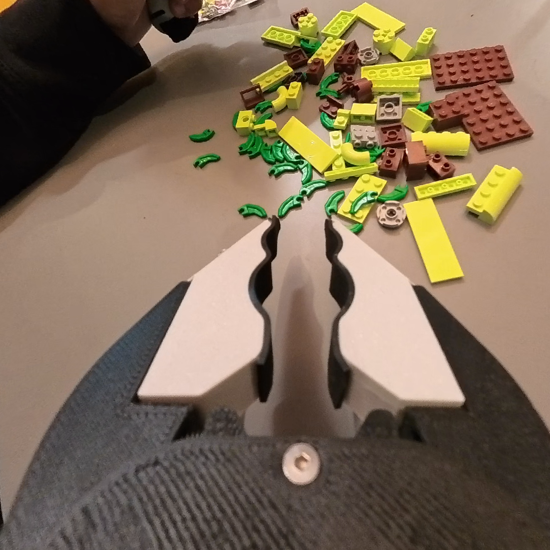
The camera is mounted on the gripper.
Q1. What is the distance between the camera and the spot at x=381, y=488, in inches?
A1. 1.9 in

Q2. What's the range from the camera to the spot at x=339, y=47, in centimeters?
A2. 22.4 cm

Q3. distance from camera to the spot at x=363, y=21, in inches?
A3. 9.1 in

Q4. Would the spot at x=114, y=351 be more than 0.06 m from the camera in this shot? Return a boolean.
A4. True

